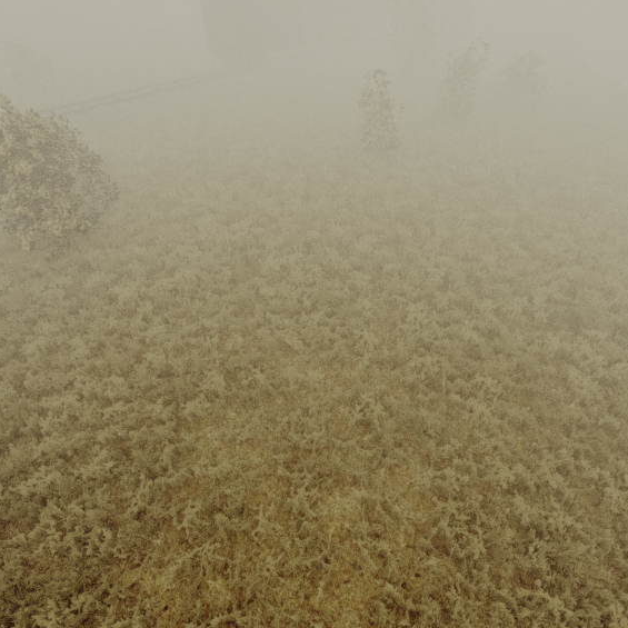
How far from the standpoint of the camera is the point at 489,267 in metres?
10.8

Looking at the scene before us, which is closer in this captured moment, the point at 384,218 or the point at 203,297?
the point at 203,297

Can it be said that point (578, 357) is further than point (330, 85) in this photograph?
No

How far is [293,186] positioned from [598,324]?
1079cm

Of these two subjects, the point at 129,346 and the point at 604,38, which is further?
the point at 604,38

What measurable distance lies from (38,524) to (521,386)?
30.7 ft

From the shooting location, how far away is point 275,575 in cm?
543

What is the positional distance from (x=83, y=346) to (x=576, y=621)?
1029 centimetres

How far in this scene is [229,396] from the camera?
25.6 feet

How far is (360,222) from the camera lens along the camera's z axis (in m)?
12.5

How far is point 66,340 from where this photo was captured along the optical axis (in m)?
8.82

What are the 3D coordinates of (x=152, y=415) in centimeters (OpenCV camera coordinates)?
(-319, 199, 715)

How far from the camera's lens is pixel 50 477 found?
6152 mm

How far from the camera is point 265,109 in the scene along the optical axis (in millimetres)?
21534

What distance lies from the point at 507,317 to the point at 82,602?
10279mm

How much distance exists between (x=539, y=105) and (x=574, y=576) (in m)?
27.6

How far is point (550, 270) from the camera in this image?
36.0 feet

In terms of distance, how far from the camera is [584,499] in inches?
252

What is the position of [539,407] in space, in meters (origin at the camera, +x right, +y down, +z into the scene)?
(4.65, 1.91, 7.39)

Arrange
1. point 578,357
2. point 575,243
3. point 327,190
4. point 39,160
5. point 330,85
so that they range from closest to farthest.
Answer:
point 578,357
point 39,160
point 575,243
point 327,190
point 330,85

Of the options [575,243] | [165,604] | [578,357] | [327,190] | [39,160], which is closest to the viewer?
[165,604]

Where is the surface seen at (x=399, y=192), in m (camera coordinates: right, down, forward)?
(3.47, -4.94, 14.20)
